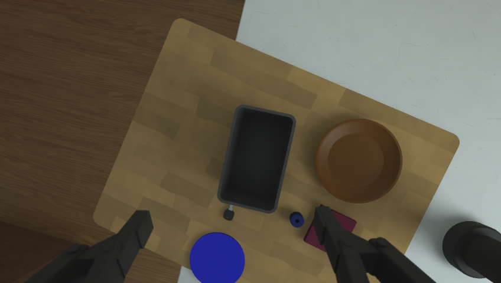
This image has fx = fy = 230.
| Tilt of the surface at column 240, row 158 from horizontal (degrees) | 0 |
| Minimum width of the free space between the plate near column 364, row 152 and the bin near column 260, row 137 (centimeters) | 5 |
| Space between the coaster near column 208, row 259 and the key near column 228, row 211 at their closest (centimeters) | 3 |
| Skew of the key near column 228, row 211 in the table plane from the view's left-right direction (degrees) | 70 |
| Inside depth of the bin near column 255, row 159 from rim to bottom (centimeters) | 8 |
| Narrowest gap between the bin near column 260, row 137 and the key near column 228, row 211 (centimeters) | 1 |
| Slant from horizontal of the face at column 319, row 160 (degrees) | 28 |
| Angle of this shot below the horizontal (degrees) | 86 |
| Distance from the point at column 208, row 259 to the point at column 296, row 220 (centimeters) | 18 |
